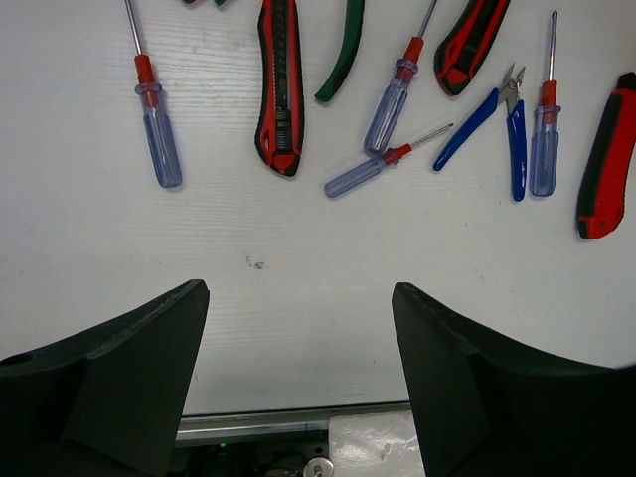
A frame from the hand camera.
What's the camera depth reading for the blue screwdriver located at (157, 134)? 12.0 inches
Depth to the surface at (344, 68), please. 12.5 inches
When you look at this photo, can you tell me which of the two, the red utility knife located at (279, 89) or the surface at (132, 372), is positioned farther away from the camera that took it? the red utility knife located at (279, 89)
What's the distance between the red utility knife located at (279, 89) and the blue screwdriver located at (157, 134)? 4.1 inches
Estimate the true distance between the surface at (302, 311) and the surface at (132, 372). 10.5 inches
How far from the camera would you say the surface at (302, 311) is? 13.9 inches
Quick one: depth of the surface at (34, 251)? 12.5 inches
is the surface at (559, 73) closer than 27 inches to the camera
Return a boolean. true
